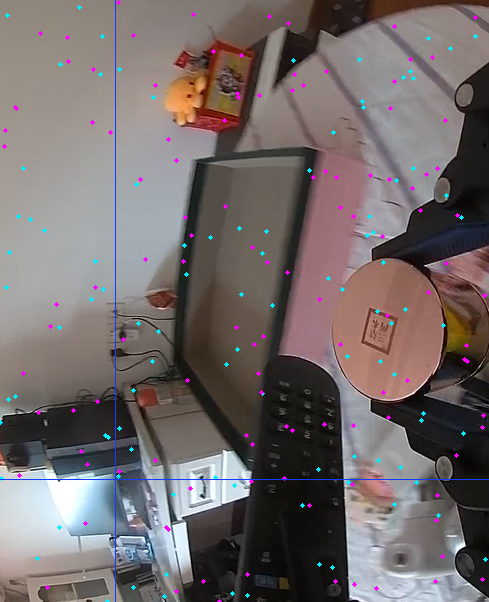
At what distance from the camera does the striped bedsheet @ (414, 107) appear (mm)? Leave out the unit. 185
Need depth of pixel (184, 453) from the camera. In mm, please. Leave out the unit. 1052
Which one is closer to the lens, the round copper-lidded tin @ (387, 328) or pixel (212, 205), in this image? round copper-lidded tin @ (387, 328)
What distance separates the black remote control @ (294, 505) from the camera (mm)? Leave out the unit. 114
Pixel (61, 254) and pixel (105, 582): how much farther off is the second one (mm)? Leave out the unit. 380
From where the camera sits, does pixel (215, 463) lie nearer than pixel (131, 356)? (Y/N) Y
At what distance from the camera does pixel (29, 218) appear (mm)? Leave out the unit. 1064
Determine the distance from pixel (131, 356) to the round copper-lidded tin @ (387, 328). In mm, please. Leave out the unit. 1428
